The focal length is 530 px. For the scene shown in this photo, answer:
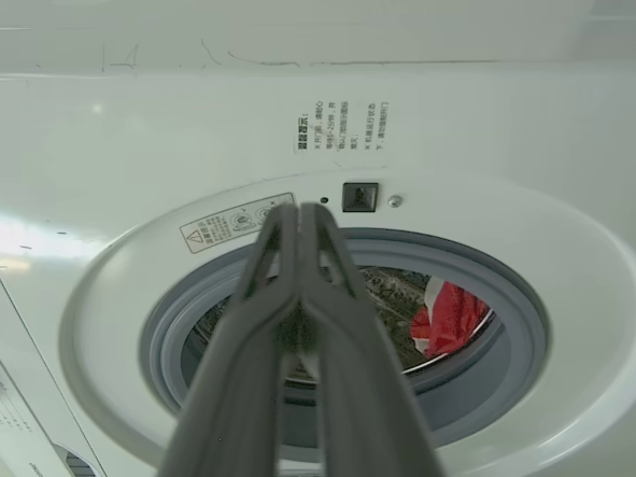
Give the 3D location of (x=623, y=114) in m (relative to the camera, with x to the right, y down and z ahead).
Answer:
(0.162, -0.066, 0.281)

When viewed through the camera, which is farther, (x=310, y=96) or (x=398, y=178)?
(x=398, y=178)

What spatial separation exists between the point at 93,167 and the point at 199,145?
0.06 metres

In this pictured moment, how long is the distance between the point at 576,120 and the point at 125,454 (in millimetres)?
514

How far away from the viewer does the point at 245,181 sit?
0.989 ft

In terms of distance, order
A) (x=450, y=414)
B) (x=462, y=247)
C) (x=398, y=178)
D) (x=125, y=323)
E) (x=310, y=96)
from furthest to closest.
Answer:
(x=450, y=414) > (x=125, y=323) > (x=462, y=247) > (x=398, y=178) > (x=310, y=96)

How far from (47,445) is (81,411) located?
0.316 ft

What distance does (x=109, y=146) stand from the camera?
282 mm

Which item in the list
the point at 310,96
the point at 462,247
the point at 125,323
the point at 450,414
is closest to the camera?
the point at 310,96

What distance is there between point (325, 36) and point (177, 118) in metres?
0.09

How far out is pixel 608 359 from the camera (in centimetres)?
47.6

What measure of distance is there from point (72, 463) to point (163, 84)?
0.49 m

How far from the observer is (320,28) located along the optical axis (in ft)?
0.94

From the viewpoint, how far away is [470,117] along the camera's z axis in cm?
27.7

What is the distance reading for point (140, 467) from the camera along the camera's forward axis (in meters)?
0.57

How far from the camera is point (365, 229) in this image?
1.189ft

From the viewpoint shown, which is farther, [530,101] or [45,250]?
[45,250]

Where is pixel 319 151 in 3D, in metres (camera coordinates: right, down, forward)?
(0.000, -0.048, 0.288)

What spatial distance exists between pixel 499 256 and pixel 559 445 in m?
0.29

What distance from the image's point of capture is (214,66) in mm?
255

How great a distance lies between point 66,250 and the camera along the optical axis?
337 millimetres

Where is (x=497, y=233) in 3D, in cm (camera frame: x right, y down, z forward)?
(12.2, -0.5, 36.8)

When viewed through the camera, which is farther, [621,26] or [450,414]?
[450,414]
